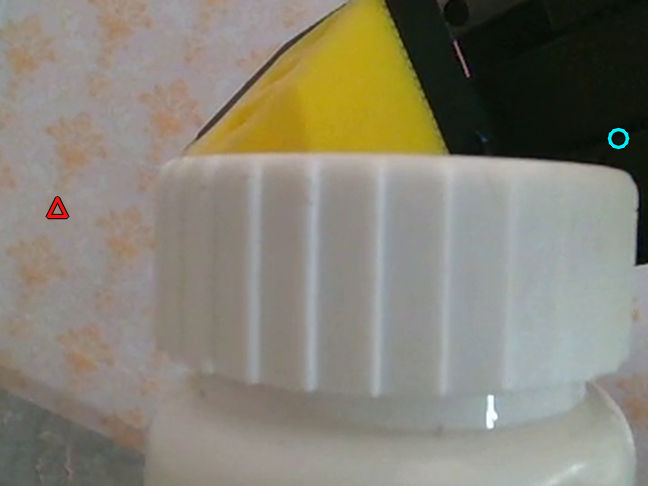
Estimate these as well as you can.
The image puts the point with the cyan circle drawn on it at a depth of 13 cm.
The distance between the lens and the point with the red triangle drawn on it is 68 cm.
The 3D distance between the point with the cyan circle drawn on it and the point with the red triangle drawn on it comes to 63 cm.
